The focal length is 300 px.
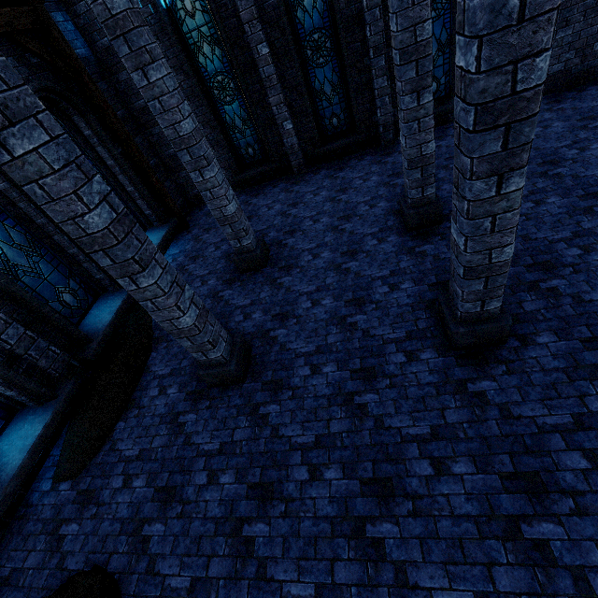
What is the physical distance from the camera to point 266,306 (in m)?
6.32

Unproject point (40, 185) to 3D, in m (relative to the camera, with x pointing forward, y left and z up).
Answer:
(2.79, 2.41, 1.06)

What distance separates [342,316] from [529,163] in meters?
5.69

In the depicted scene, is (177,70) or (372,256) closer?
(372,256)

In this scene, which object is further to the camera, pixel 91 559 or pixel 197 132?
pixel 197 132

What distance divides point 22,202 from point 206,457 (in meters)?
6.00

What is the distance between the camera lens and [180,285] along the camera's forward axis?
161 inches

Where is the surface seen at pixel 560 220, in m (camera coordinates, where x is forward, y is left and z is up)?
(5.34, -4.66, 1.41)

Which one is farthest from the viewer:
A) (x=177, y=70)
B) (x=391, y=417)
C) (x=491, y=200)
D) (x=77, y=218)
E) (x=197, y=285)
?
(x=177, y=70)

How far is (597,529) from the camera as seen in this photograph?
108 inches

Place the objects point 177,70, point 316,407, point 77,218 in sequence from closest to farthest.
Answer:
1. point 77,218
2. point 316,407
3. point 177,70

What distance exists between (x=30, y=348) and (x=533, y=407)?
791 centimetres

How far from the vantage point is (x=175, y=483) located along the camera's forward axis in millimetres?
4332

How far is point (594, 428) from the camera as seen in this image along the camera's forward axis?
3.23m

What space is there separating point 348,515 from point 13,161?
488 centimetres

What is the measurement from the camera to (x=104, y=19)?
167 inches

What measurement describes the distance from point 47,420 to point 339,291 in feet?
18.8

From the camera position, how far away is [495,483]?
10.5ft

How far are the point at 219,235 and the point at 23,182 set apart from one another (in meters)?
6.55

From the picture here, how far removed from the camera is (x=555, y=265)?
4.74 meters

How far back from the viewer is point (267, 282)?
22.5ft

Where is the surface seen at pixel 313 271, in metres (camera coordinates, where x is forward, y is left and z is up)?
(6.60, -0.32, 0.61)
